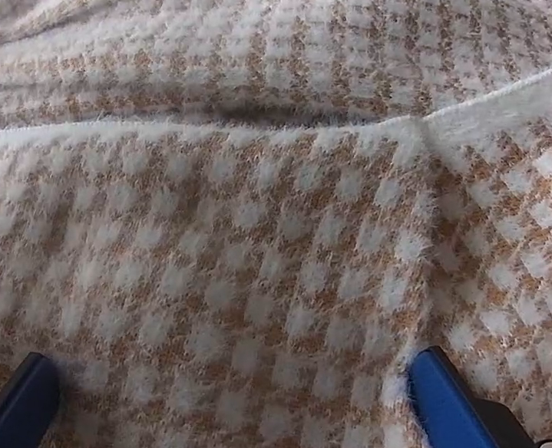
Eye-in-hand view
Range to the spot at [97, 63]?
The spot at [97, 63] sits about 15.8 centimeters away.
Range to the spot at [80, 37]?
The spot at [80, 37] sits about 17.6 centimeters away.
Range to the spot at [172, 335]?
The spot at [172, 335] sits about 10.8 centimeters away.
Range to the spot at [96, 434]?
The spot at [96, 434] sits about 9.8 centimeters away.
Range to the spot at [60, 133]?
The spot at [60, 133] sits about 14.6 centimeters away.
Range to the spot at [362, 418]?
The spot at [362, 418] sits about 10.4 centimeters away.
